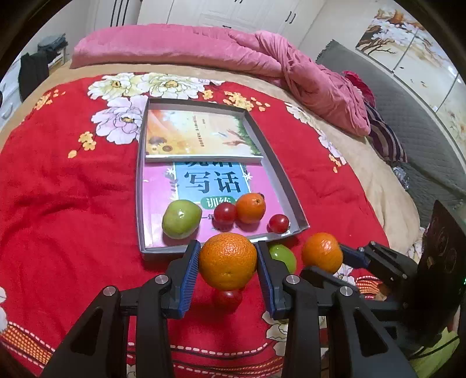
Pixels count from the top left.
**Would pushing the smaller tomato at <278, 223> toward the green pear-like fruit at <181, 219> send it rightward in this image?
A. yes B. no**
B. no

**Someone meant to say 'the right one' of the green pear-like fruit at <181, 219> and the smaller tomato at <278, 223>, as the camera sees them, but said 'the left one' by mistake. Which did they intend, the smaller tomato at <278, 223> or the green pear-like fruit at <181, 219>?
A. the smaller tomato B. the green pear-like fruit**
A. the smaller tomato

